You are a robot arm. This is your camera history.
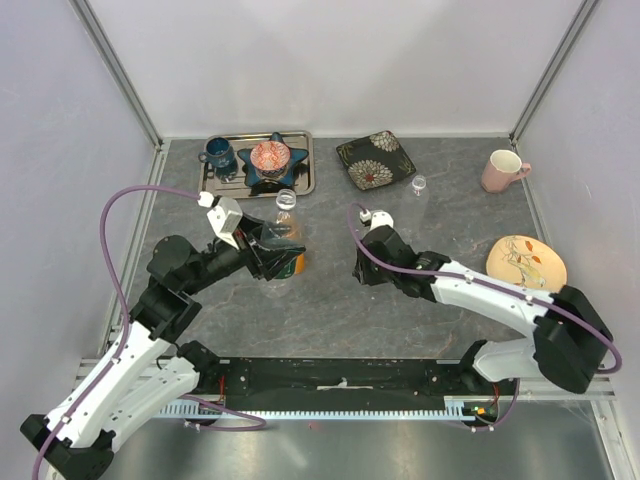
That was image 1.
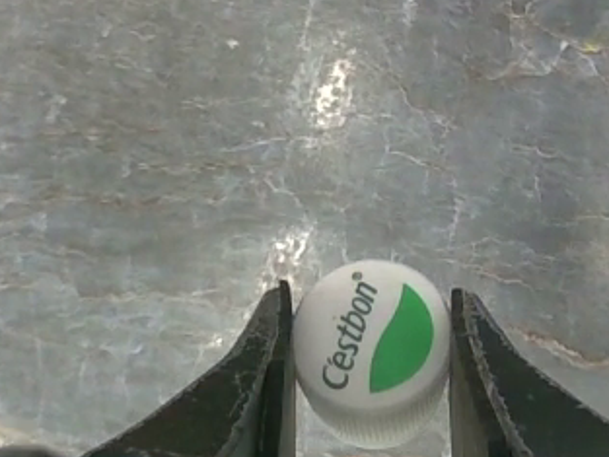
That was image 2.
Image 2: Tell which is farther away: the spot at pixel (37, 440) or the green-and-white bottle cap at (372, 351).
the spot at pixel (37, 440)
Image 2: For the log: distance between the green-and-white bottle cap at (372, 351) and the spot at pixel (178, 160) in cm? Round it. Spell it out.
thirteen centimetres
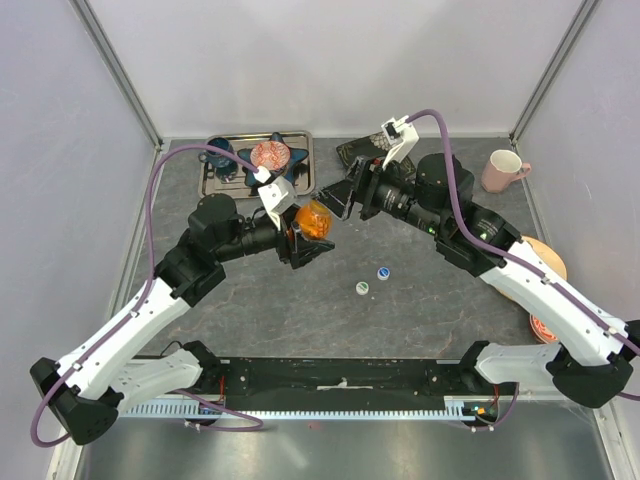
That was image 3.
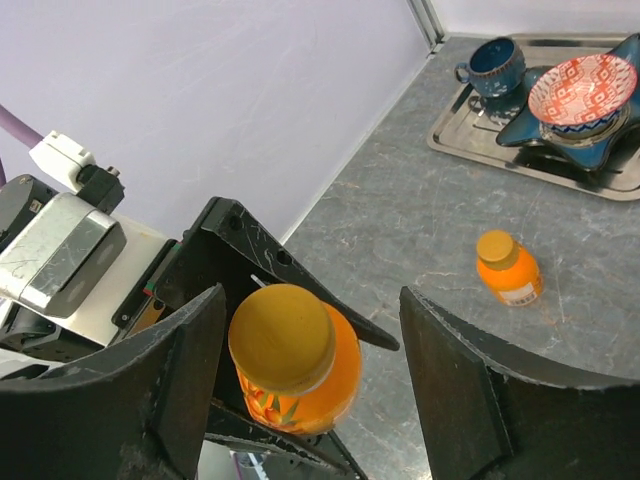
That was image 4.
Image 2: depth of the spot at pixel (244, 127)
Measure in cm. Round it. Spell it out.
twenty-four centimetres
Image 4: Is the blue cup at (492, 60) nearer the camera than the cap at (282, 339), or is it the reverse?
the cap
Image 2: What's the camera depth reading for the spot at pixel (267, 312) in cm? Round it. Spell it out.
thirteen centimetres
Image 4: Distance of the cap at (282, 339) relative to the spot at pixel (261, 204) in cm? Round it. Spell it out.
sixty-nine centimetres
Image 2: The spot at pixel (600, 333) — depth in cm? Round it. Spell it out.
twenty-one centimetres
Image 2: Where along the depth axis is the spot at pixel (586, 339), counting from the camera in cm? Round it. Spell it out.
twenty-two centimetres
